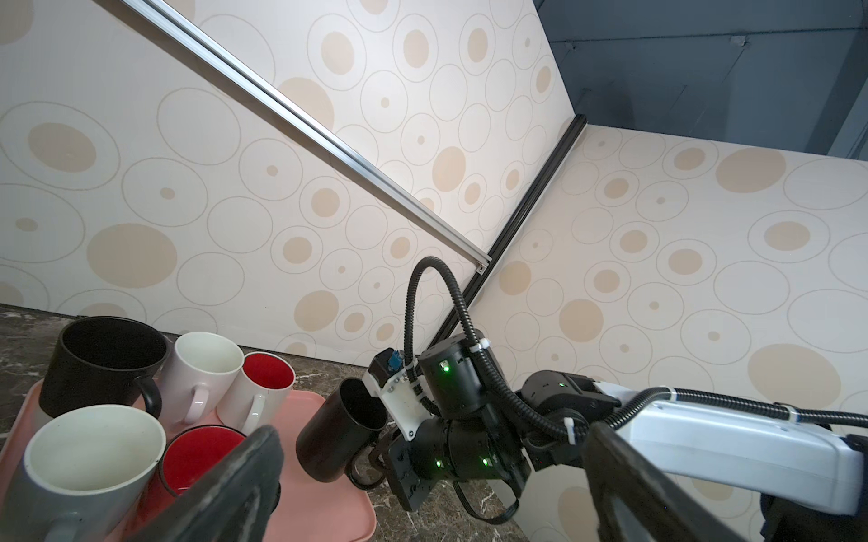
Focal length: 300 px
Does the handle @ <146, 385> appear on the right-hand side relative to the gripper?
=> no
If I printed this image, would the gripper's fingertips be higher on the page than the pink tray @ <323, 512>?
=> yes
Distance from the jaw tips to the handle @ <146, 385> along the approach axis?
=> ~17.2 cm
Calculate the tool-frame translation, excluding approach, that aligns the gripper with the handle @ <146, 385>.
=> 30.0 cm left, 15.7 cm down
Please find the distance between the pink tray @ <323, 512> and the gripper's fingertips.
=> ~44.0 cm
